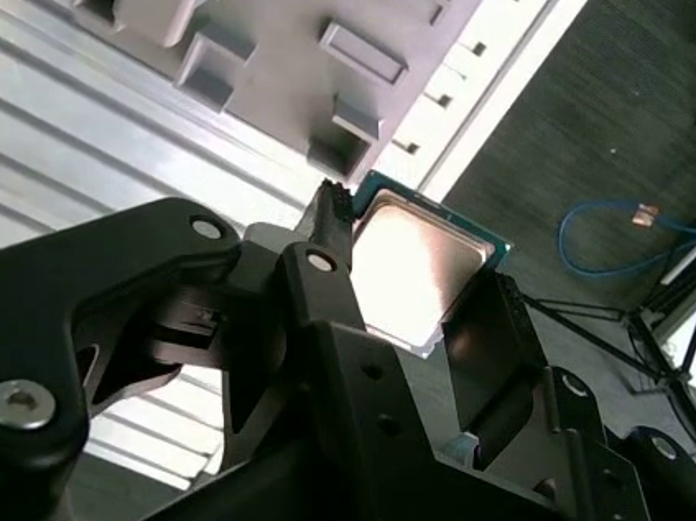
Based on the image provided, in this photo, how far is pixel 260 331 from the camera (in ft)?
0.355

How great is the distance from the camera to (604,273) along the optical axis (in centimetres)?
150.1

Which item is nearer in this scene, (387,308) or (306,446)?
(306,446)

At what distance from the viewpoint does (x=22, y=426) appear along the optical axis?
64 millimetres

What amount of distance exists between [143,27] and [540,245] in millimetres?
1291

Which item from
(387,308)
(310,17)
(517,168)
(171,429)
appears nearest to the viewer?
(387,308)

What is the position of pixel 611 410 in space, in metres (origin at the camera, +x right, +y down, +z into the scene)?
(0.711, 0.404, 1.715)

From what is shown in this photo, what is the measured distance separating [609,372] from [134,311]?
1737 mm

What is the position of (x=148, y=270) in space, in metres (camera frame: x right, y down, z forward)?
(-0.028, 0.001, 0.093)

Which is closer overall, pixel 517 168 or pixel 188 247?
pixel 188 247

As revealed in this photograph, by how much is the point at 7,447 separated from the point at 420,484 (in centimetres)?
4.3

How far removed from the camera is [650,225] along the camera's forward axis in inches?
56.53

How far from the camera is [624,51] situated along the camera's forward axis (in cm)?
125.2

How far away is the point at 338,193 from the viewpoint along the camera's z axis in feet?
0.475

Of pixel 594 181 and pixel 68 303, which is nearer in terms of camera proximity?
pixel 68 303

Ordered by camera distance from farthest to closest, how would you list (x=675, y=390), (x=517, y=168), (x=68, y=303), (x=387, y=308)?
1. (x=517, y=168)
2. (x=675, y=390)
3. (x=387, y=308)
4. (x=68, y=303)

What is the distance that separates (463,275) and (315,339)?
6.7cm

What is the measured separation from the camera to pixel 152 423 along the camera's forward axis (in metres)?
0.603

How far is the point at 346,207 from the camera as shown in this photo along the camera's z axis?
5.52 inches

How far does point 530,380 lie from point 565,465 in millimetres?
30

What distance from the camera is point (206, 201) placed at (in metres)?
0.494

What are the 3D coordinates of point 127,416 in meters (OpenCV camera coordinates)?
(-0.204, 0.145, 0.600)
